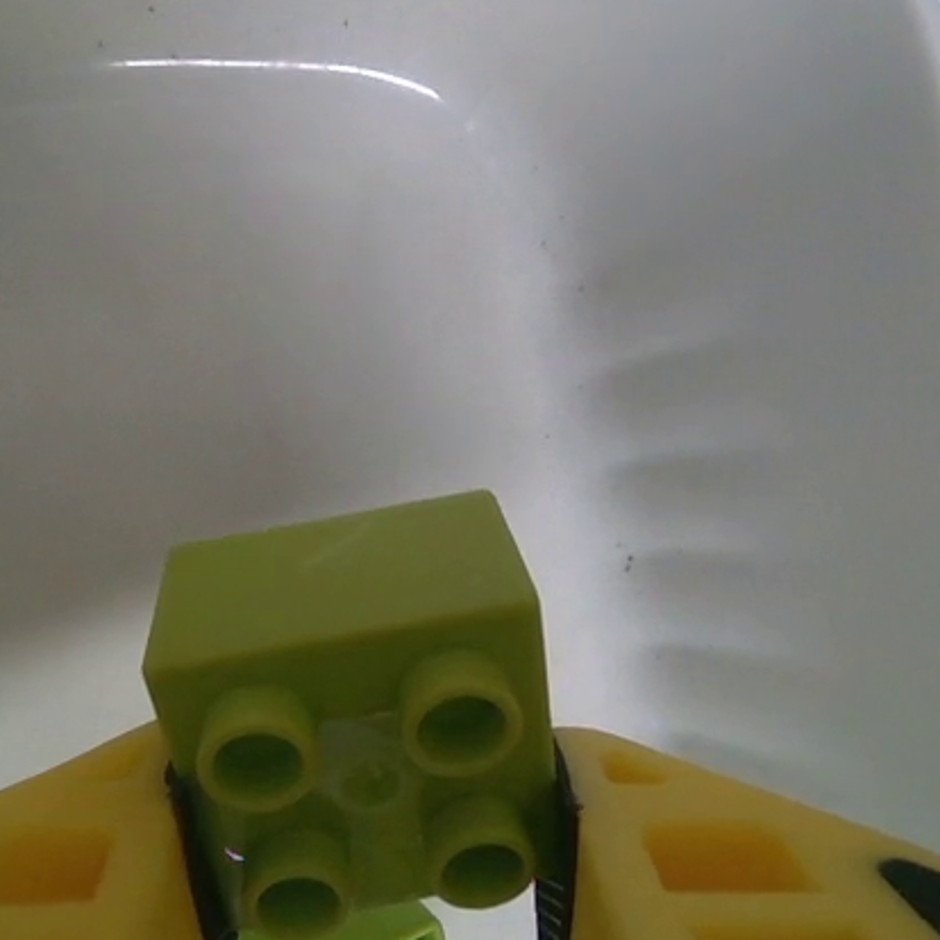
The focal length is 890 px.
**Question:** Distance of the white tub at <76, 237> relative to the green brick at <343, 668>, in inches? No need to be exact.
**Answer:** 3 inches

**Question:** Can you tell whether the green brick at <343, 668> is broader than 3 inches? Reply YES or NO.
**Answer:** NO

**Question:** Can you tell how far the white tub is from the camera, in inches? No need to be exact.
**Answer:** 5 inches

